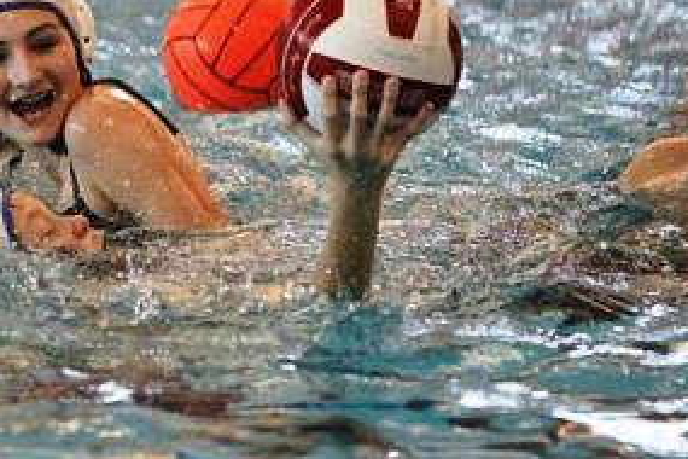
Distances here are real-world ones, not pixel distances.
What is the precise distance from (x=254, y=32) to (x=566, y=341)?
6.57 ft

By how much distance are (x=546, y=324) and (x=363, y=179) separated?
1556 mm

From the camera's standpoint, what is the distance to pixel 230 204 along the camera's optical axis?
40.9ft

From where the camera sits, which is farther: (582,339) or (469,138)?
(469,138)

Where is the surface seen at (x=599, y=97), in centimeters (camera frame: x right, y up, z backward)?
(83, 43, -1512)

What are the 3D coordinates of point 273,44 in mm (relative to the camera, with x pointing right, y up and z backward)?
(-179, 473, -11976)

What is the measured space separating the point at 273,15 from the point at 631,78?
3.66 m

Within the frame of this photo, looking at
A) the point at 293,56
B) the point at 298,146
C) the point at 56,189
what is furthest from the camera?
the point at 298,146

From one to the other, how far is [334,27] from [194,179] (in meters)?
1.76

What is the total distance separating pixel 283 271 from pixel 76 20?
2.71 feet

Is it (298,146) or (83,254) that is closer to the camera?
(83,254)

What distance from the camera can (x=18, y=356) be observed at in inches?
388

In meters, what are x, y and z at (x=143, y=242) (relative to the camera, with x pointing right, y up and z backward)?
(-0.46, -0.03, -10.69)

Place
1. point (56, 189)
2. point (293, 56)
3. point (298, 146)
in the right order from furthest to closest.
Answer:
1. point (298, 146)
2. point (56, 189)
3. point (293, 56)

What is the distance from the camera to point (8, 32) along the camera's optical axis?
10611 mm

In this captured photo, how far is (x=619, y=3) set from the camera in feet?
57.8

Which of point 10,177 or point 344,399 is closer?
point 344,399

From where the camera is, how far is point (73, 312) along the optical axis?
34.0 feet

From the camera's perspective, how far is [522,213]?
478 inches

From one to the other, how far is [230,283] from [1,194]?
2.05ft

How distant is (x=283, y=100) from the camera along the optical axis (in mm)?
9543

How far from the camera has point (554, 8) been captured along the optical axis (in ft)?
57.1

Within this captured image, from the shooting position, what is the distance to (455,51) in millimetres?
9399
